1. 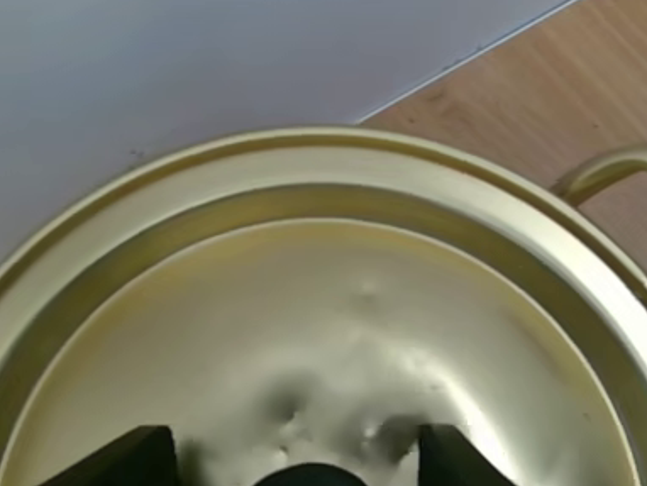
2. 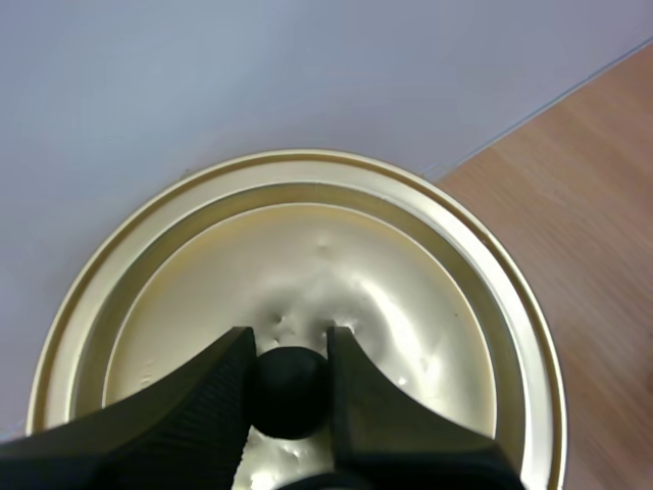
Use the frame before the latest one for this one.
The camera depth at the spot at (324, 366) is 14 centimeters.
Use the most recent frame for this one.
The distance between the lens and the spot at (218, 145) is 36 centimeters.
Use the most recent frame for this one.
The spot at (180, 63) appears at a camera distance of 40 centimeters.
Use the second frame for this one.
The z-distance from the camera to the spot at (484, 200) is 32 centimeters.
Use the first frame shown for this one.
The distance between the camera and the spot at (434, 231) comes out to 14 centimeters.
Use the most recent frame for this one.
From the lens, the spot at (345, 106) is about 37 centimeters away.
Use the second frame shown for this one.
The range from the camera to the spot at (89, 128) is 38 centimeters.
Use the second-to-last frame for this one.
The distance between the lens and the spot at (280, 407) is 13 centimeters.
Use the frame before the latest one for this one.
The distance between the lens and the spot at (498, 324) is 14 centimeters.
